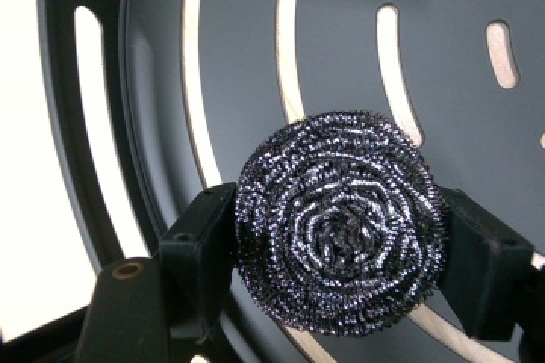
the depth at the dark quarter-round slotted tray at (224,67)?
0.136 m.

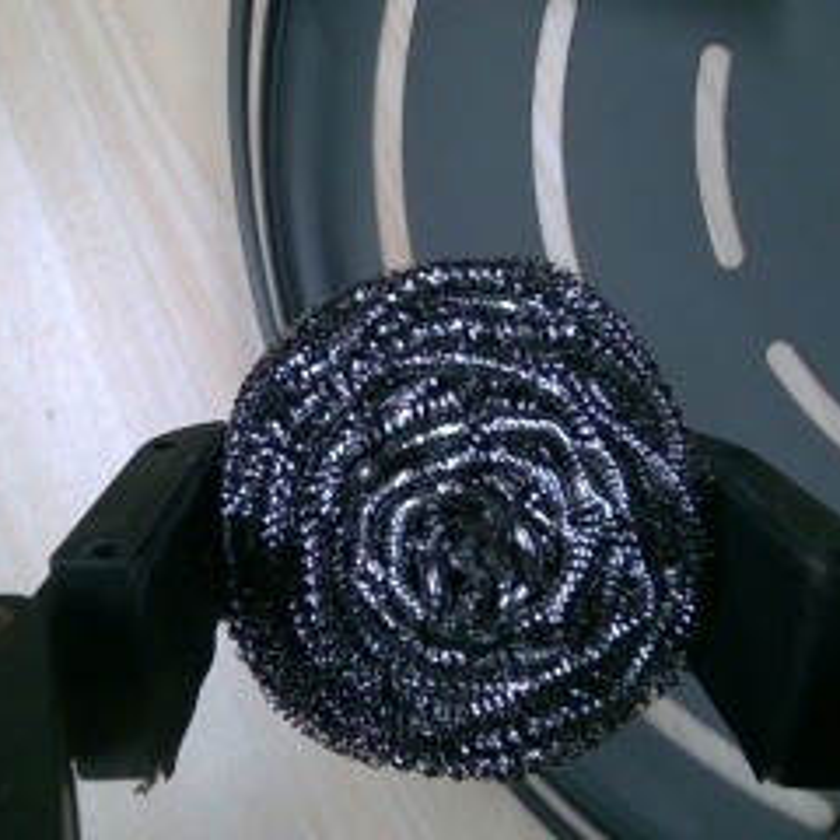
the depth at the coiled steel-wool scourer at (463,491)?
0.068 m.

